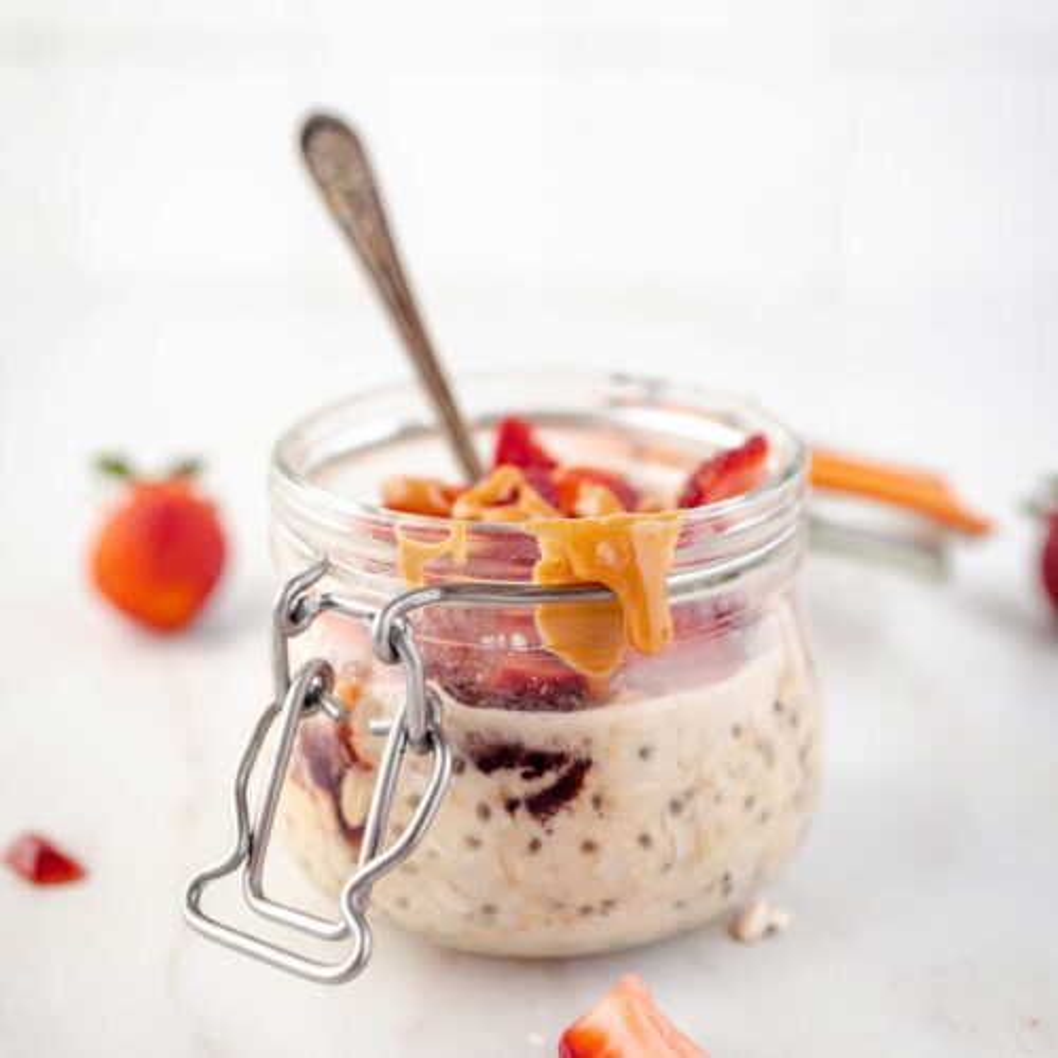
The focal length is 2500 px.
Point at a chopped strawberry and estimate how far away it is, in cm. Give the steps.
Pixel: (513, 682)
Edges: (436, 673), (587, 688)
Apparent size = sqrt((587 - 436)^2 + (688 - 673)^2) = 152 px
Real size: about 2.6 cm
Depth = focal length * real size / apparent size = 2500 * 2.6 / 152 = 42.8 cm
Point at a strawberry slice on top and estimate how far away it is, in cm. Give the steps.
Pixel: (726, 475)
Edges: (680, 502), (767, 449)
Apparent size = sqrt((767 - 680)^2 + (502 - 449)^2) = 102 px
Real size: about 1.9 cm
Depth = focal length * real size / apparent size = 2500 * 1.9 / 102 = 46.6 cm
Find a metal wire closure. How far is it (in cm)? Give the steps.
Pixel: (398, 739)
Edges: (195, 929), (792, 523)
Apparent size = sqrt((792 - 195)^2 + (929 - 523)^2) = 722 px
Real size: about 11.8 cm
Depth = focal length * real size / apparent size = 2500 * 11.8 / 722 = 40.9 cm
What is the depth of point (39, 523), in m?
0.668
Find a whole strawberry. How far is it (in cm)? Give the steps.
Pixel: (159, 549)
Edges: (157, 479), (161, 631)
Apparent size = sqrt((161 - 157)^2 + (631 - 479)^2) = 152 px
Real size: about 3.6 cm
Depth = focal length * real size / apparent size = 2500 * 3.6 / 152 = 59.2 cm
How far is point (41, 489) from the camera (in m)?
0.697
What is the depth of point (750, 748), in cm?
44.0
